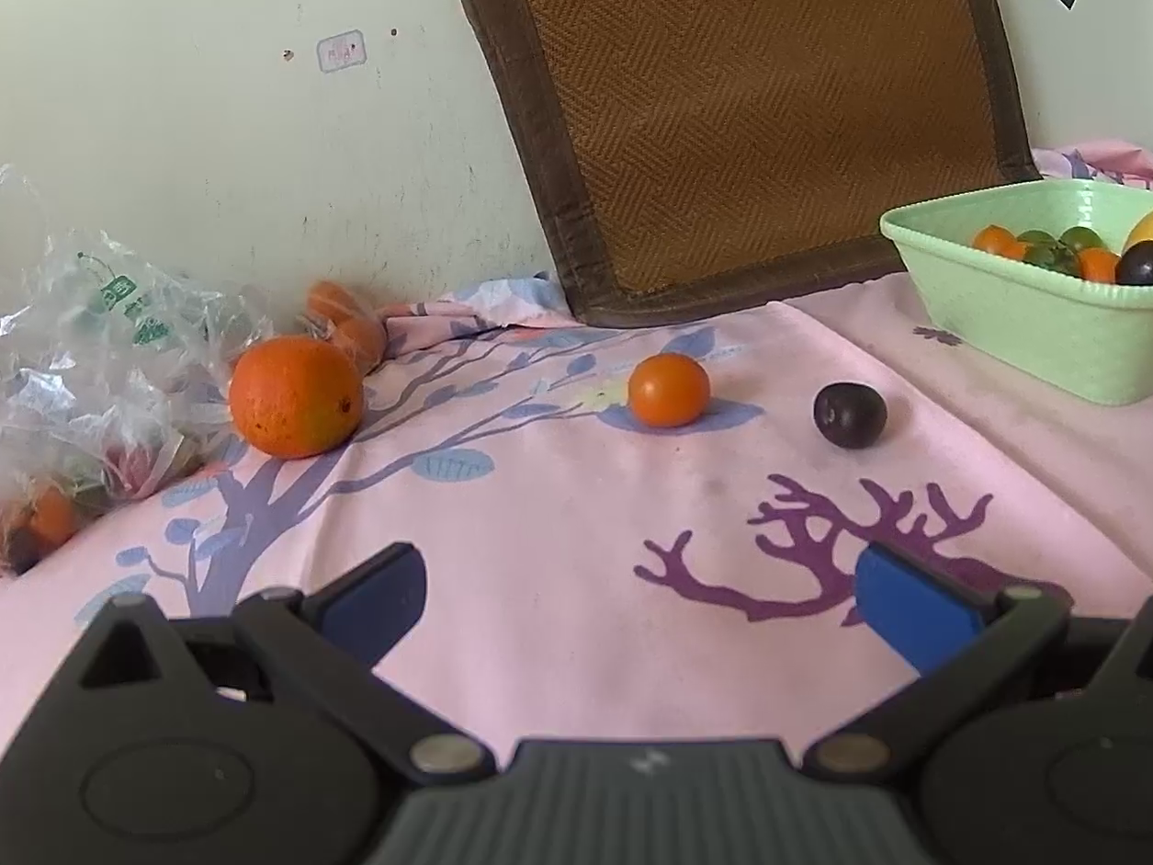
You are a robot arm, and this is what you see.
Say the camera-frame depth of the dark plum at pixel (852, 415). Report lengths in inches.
Approximately 9.1 inches.

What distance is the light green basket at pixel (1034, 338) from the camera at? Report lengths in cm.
It's about 24.1 centimetres away.

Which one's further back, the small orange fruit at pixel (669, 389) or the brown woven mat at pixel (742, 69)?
Looks like the brown woven mat.

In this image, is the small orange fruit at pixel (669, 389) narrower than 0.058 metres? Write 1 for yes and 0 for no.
1

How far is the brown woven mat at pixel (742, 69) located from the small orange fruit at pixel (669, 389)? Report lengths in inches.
roughly 11.0 inches

